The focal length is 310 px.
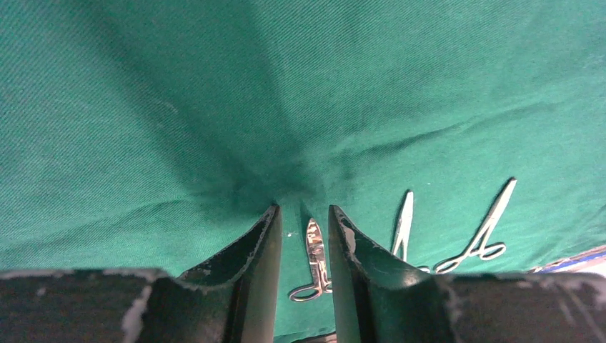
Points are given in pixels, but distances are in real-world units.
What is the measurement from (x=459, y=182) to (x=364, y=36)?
0.115 metres

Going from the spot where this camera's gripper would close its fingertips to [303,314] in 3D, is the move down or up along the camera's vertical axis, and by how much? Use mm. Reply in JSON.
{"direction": "down", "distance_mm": 113}

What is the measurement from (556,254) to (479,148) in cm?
28.7

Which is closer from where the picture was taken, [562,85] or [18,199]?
[18,199]

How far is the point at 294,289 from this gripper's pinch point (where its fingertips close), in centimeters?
11.2

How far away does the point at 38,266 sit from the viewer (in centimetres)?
13.9

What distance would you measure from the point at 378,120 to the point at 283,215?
0.221 feet

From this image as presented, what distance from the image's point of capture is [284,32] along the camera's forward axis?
87 mm

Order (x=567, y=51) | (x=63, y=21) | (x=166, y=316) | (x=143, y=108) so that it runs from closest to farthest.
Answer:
(x=166, y=316) < (x=63, y=21) < (x=143, y=108) < (x=567, y=51)

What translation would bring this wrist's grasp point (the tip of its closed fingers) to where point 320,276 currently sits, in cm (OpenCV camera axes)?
(1.1, 5.8, 7.7)

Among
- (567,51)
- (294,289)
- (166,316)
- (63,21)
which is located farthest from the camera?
(294,289)

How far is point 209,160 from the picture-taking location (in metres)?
0.116

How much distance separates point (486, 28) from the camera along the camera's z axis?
0.333 ft

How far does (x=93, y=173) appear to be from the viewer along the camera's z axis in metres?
0.108

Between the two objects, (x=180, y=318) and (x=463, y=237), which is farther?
(x=463, y=237)

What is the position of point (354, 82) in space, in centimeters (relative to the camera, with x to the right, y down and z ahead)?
(1.6, -3.1, 10.5)

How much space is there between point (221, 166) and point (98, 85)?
48mm

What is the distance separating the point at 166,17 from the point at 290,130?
0.174 ft

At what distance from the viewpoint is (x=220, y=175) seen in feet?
0.406

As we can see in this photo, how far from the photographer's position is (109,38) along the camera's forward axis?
0.077 meters

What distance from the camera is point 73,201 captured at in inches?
4.53

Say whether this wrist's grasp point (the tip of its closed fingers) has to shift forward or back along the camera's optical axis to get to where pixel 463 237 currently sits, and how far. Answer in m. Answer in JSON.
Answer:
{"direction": "forward", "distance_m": 0.090}

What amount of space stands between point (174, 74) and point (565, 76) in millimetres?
152

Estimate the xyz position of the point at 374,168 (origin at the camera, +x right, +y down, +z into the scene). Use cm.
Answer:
(3.1, -0.2, 14.5)

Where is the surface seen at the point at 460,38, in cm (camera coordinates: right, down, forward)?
(5.1, -4.5, 10.2)

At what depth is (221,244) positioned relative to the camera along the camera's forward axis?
16.3 centimetres

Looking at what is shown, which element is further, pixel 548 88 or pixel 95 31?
pixel 548 88
